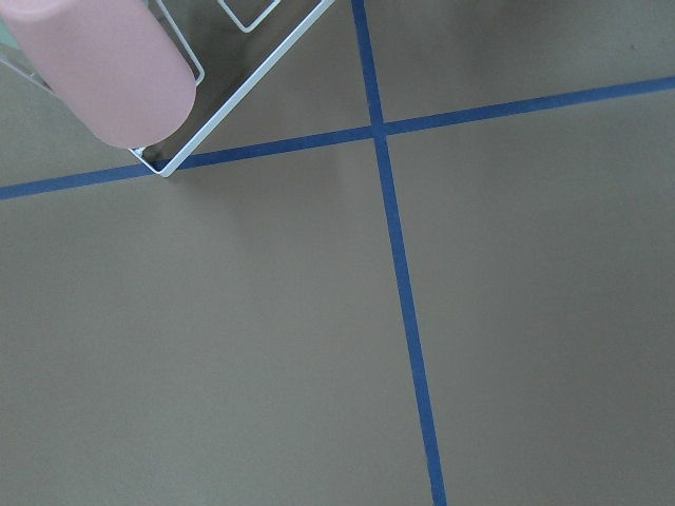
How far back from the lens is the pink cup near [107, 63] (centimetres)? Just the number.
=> 28.1
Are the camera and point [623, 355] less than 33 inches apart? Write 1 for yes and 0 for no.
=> 1
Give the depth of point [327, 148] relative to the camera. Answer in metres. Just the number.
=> 0.412
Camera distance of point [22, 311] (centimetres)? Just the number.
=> 41.2
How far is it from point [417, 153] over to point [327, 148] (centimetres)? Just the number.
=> 7.5
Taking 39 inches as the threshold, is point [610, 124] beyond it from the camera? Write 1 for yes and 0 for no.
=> 0
